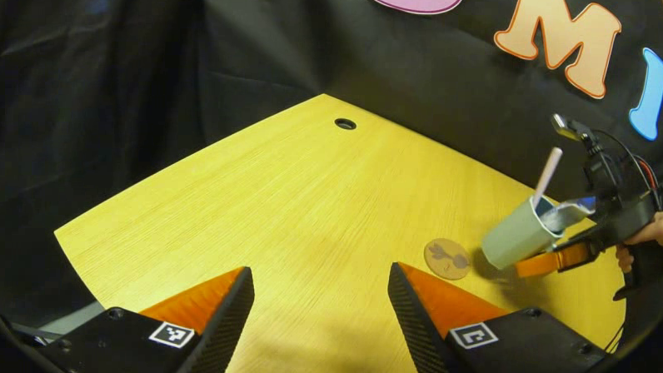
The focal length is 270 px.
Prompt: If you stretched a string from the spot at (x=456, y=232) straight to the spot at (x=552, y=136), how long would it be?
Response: About 42.8 cm apart.

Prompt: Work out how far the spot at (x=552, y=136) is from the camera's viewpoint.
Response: That's 51.2 cm.

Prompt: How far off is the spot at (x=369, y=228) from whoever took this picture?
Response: 41.0 cm, roughly.

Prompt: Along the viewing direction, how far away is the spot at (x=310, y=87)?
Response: About 67.7 cm.

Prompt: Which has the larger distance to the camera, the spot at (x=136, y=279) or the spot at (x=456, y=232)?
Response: Farther: the spot at (x=456, y=232)

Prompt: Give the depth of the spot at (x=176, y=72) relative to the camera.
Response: Close to 61.5 cm.

